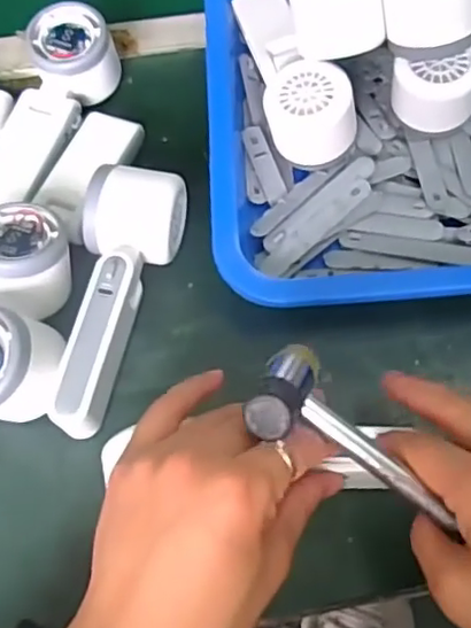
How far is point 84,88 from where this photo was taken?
0.492 metres

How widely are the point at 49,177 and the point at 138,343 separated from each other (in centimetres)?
12.8

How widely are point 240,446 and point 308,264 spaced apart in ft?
0.574

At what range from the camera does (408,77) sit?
0.437m

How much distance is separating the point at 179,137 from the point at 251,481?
29.6 centimetres

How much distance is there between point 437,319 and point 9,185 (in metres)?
0.293

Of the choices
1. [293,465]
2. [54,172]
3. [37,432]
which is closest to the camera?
[293,465]

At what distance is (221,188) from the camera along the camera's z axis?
435mm

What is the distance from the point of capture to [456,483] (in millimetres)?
292

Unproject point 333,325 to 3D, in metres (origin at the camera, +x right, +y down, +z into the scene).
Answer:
(0.062, 0.007, 0.437)

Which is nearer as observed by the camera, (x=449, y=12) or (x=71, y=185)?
(x=449, y=12)

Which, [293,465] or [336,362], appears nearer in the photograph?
[293,465]

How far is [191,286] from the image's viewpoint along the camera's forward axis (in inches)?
17.63

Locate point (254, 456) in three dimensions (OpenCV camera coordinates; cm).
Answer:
(0.8, 5.9, 29.2)

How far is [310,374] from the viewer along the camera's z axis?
33.2cm

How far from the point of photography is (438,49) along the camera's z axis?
429 millimetres

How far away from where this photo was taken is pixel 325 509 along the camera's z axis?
386 millimetres

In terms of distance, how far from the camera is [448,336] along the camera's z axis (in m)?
0.426

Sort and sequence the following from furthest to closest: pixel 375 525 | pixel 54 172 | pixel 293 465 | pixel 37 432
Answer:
pixel 54 172, pixel 37 432, pixel 375 525, pixel 293 465

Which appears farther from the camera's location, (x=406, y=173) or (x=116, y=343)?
(x=406, y=173)

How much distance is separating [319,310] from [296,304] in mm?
27

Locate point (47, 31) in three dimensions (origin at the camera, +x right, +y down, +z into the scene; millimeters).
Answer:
(-134, -202, 482)

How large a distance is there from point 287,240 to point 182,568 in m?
0.227
